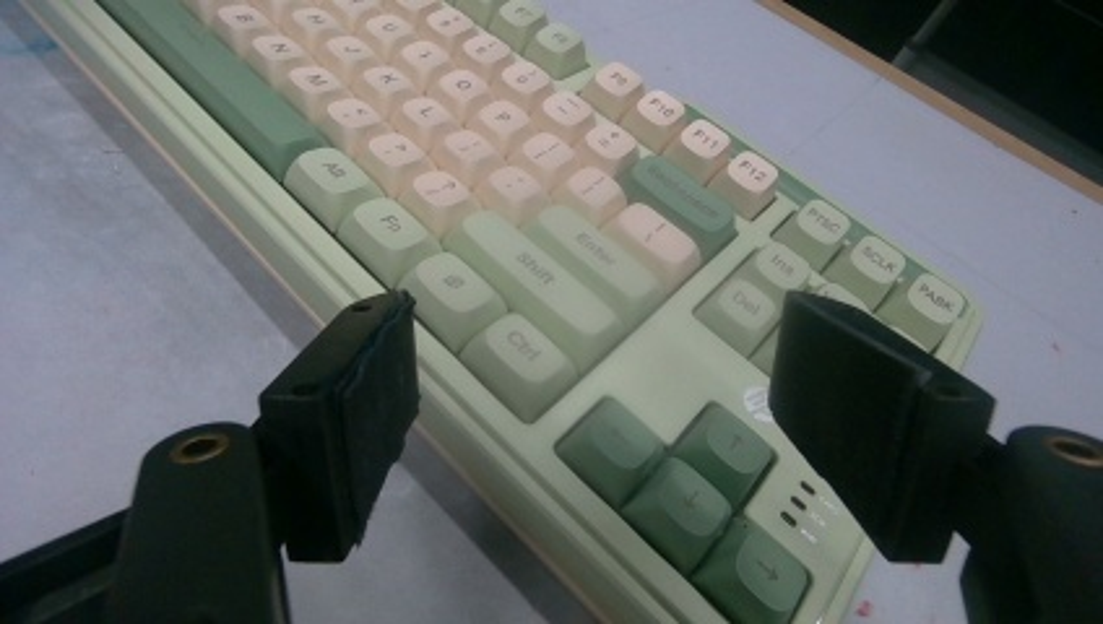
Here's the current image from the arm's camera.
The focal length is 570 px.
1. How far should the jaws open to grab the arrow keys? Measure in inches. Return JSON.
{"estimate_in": 0.6}
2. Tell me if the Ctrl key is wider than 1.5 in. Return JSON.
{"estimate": false}
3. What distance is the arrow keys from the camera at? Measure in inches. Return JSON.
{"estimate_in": 4.7}
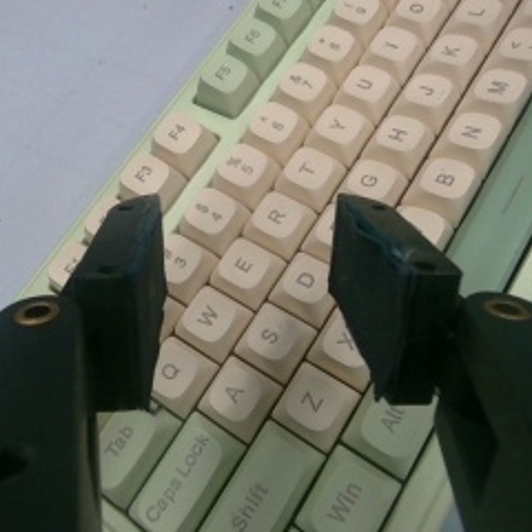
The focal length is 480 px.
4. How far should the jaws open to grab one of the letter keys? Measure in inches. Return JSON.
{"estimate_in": 0.7}
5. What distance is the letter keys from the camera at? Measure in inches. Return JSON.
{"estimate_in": 5.7}
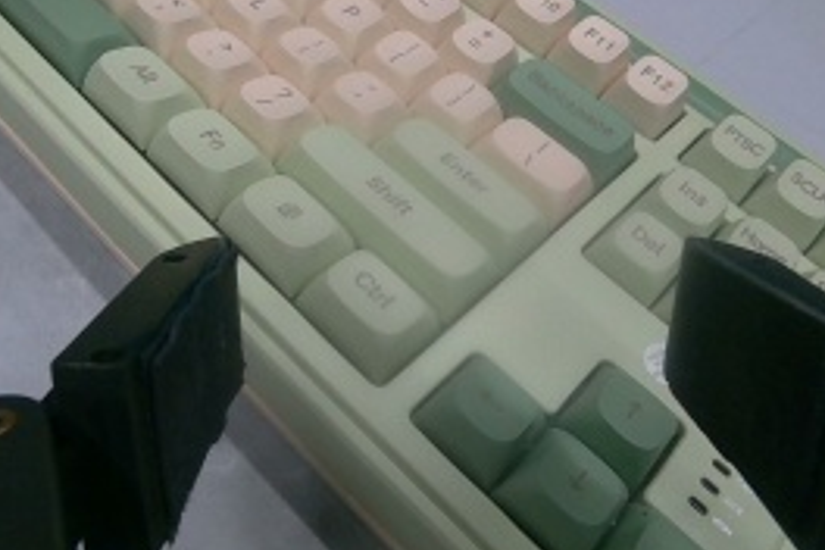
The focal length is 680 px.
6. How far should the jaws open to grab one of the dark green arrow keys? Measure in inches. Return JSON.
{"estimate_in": 0.6}
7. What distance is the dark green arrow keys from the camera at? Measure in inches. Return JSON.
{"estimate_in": 4.5}
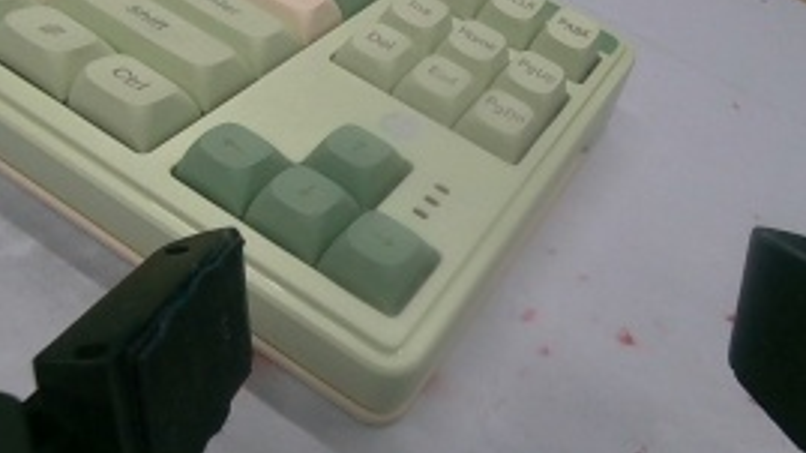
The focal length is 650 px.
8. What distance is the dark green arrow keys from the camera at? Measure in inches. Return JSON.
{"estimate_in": 5.2}
